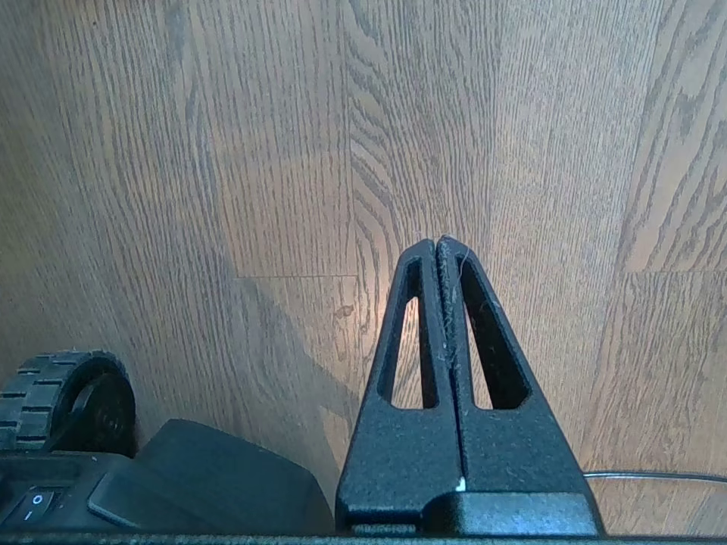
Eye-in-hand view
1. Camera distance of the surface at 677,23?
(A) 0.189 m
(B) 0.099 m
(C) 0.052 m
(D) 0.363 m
(D)
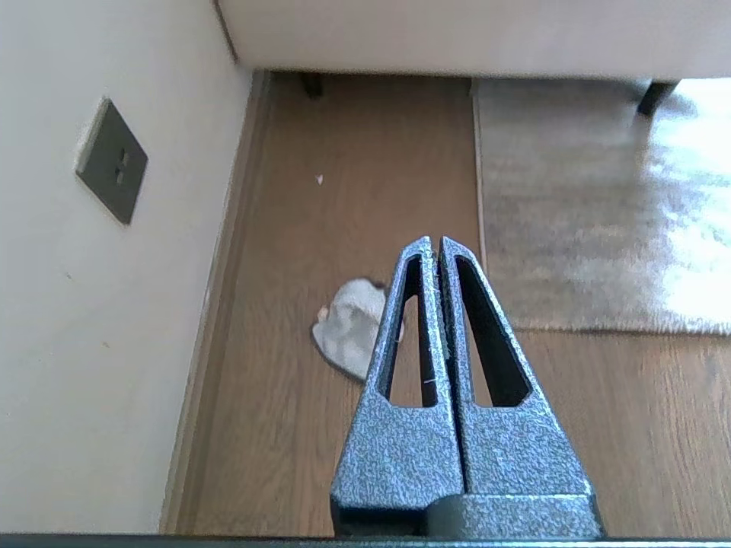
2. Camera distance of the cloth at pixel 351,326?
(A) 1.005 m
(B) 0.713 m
(B)
